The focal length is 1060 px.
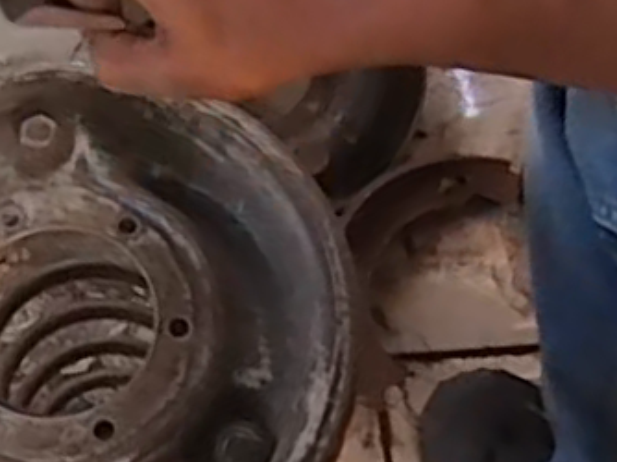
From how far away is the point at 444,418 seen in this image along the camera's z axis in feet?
2.47

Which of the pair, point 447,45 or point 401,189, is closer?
point 447,45

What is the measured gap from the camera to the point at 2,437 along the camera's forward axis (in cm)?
44.8

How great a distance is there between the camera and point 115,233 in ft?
1.63

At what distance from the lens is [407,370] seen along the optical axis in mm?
813

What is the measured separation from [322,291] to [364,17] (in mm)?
146

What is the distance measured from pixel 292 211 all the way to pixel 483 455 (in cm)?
29.6

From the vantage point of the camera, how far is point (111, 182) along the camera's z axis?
509 millimetres

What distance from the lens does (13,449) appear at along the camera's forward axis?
44.6cm

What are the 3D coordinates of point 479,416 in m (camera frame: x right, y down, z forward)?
(0.116, 0.127, 0.745)

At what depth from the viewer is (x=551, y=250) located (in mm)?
583

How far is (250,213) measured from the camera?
0.51m

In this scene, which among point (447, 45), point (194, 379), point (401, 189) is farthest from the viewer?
point (401, 189)

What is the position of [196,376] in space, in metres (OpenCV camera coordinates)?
(-0.050, 0.065, 0.472)

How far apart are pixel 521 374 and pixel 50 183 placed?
44.8cm

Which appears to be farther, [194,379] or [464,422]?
[464,422]

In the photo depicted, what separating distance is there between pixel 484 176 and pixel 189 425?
454 millimetres

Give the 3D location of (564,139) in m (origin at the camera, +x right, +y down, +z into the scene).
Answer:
(0.126, -0.046, 0.539)

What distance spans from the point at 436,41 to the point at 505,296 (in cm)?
49.9

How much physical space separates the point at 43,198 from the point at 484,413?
0.38m

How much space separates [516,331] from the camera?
0.84 m

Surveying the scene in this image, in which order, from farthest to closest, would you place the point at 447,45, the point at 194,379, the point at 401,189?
the point at 401,189, the point at 194,379, the point at 447,45

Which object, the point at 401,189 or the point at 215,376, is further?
the point at 401,189
